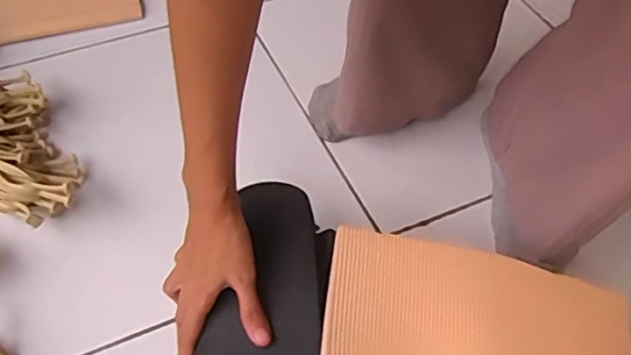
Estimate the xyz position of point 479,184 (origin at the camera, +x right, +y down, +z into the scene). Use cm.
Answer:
(19.3, 0.6, 70.8)

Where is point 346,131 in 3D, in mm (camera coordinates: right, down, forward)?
(31, -50, 614)

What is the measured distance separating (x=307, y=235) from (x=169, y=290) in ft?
0.419

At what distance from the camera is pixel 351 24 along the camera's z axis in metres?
0.524

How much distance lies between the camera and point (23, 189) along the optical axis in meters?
0.518

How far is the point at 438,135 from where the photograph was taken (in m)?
0.713

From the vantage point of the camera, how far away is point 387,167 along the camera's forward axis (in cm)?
69.0

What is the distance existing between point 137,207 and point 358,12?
320mm

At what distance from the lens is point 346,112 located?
59.4 centimetres

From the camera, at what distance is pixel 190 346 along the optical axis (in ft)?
1.454

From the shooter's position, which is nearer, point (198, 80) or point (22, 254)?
point (198, 80)

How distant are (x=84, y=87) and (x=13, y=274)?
0.809 feet

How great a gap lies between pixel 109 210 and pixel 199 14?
33.7 centimetres

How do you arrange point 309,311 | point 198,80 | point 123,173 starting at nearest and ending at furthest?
point 198,80
point 309,311
point 123,173

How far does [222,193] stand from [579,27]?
33.3 cm

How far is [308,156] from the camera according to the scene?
0.677 metres

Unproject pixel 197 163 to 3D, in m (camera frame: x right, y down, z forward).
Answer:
(-0.085, -0.010, 0.401)

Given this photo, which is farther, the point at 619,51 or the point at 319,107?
the point at 319,107

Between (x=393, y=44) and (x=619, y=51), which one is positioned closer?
(x=619, y=51)

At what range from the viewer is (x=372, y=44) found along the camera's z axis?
52.9cm

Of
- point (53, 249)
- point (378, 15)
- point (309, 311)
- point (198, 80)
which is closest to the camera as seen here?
point (198, 80)

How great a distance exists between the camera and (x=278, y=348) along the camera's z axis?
17.09 inches
